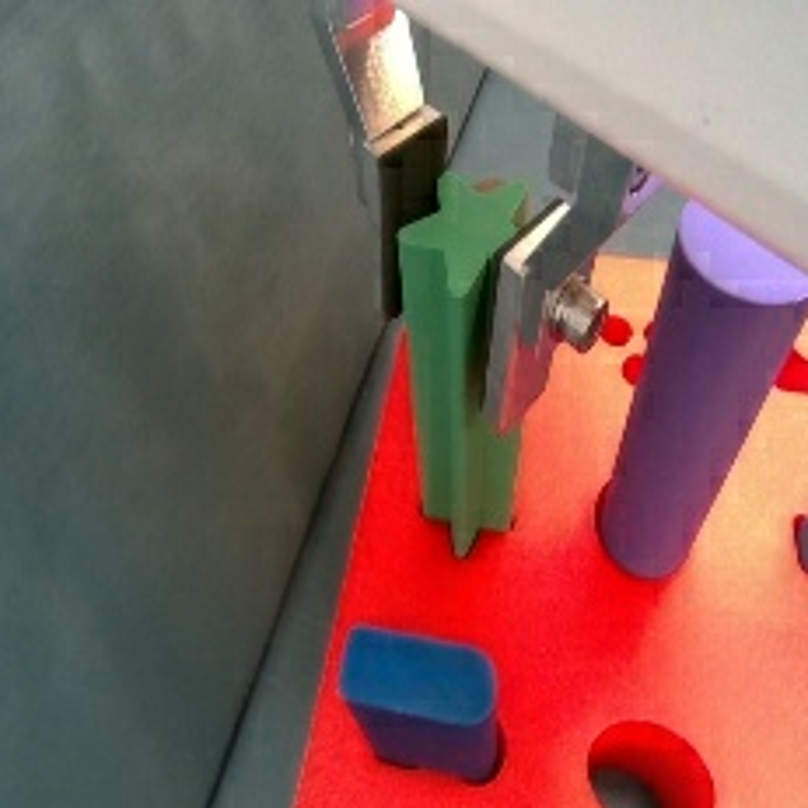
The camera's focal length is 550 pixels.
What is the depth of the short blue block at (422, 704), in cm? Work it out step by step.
Physical span ≈ 4.0 cm
Endpoints: (340, 688), (495, 718)
Span in pixels = √((495 - 340)² + (718 - 688)²) = 158 px
Distance from the camera = focal length · physical span / span in pixels = 550 · 4.0 / 158 = 13.9 cm
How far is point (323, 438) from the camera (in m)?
0.284
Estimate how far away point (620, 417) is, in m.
0.231
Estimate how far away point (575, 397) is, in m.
0.236
